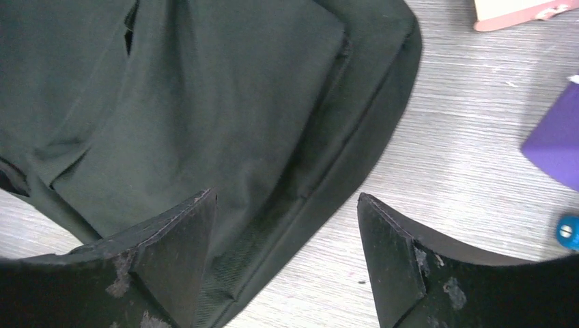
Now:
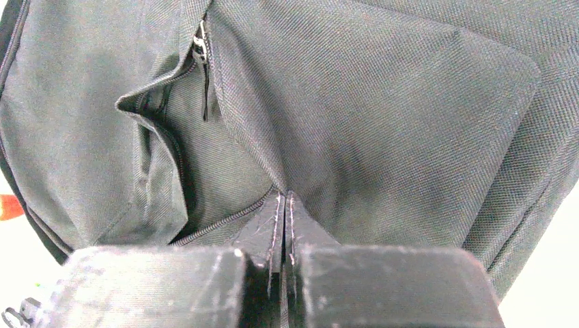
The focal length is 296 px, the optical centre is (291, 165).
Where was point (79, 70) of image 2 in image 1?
out of view
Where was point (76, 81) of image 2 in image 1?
out of view
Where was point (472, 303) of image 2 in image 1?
on the gripper
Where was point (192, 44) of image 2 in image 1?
out of view
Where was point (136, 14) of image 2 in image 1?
out of view
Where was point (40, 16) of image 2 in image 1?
out of view
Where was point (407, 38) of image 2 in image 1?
out of view
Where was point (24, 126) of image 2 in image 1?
out of view
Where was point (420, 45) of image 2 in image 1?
out of view
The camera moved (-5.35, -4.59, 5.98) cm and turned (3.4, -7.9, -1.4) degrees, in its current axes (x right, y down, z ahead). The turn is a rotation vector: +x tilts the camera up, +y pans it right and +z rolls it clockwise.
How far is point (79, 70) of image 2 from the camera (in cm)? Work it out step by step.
Match in image 1: out of view, so can't triangulate
Estimated depth ~ 24.5 cm
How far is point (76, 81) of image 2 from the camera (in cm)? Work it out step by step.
Match in image 1: out of view, so can't triangulate
Estimated depth ~ 24.6 cm
